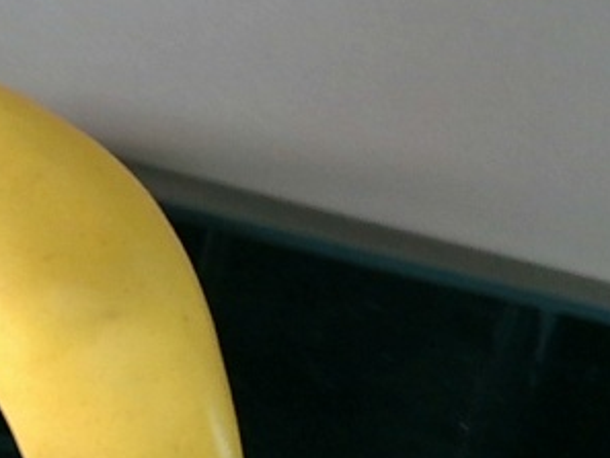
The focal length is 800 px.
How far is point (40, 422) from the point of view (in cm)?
11.5

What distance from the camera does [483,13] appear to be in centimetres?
30.3

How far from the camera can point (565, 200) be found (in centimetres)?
33.2

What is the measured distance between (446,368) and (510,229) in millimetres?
63

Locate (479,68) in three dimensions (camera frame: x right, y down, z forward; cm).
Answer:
(6.5, -6.1, 30.8)

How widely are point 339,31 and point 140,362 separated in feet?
0.661

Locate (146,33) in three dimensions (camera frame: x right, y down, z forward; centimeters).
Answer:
(-5.6, -6.9, 27.7)

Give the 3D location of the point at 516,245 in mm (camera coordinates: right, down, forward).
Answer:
(84, 6, 333)

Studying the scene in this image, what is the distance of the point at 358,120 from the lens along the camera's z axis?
30.3 cm

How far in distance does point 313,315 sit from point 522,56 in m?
0.128

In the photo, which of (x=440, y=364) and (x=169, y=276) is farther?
(x=440, y=364)

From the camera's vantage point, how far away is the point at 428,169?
1.033 feet

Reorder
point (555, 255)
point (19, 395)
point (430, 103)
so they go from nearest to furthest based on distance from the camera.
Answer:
point (19, 395) < point (430, 103) < point (555, 255)

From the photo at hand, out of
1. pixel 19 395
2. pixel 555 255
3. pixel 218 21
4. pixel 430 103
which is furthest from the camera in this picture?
pixel 555 255

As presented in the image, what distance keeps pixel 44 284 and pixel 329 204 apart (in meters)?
0.205

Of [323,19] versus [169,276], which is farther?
[323,19]

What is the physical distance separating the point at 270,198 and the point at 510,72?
10.3 centimetres

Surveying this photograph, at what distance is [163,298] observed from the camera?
0.395 feet

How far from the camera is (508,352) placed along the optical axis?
1.128 ft

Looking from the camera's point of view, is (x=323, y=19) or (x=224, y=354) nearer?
(x=323, y=19)

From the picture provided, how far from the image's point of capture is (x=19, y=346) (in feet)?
0.366

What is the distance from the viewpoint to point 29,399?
0.375 ft

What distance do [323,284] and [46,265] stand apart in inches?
8.33
